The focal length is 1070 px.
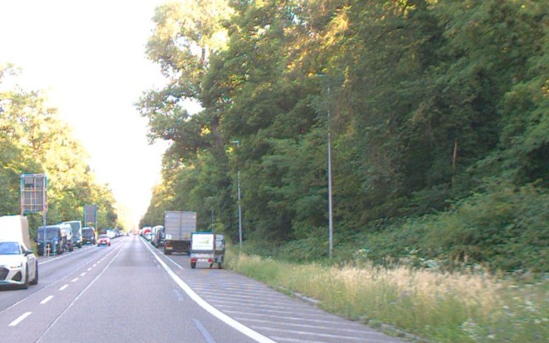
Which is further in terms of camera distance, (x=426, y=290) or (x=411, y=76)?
(x=411, y=76)

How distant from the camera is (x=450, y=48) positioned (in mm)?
41080

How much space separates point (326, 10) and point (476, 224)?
18.9 metres

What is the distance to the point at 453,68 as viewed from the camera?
45.8 m

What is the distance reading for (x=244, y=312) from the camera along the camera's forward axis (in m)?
21.7

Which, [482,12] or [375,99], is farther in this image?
[375,99]

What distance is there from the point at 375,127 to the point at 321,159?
1134 centimetres

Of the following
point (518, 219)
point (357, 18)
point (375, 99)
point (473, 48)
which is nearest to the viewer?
point (518, 219)

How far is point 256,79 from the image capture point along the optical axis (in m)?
67.5

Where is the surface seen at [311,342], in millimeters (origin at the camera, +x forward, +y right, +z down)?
(15655, 532, 2371)

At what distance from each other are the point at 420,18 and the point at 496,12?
796 cm

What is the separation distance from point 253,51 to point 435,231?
37.7 metres

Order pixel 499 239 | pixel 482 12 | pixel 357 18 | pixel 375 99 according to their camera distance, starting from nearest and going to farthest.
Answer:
1. pixel 499 239
2. pixel 482 12
3. pixel 375 99
4. pixel 357 18

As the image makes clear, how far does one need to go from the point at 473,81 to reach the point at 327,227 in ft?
55.7

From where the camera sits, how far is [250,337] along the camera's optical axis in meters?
16.3

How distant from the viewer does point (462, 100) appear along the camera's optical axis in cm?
4347

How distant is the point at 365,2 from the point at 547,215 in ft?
84.0

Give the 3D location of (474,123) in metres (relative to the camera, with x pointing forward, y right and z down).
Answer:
(47.45, 8.53, -1.91)

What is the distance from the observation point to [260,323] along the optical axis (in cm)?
1887

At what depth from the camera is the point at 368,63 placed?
44.9 metres

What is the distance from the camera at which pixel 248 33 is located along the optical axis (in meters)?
70.1

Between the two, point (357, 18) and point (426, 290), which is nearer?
point (426, 290)

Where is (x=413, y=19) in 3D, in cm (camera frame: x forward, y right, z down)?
(4612, 573, -602)
